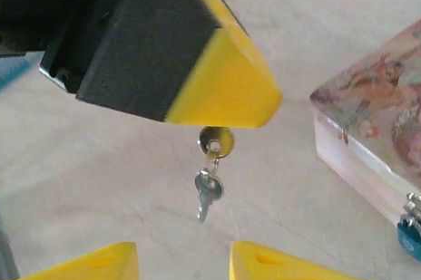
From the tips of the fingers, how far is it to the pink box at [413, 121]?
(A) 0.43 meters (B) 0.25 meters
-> B
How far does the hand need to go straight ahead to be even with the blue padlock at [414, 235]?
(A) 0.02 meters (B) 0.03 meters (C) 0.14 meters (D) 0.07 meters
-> C
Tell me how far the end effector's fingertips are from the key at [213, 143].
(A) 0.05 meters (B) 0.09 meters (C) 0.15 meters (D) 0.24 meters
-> A
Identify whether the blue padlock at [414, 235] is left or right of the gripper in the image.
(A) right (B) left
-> A
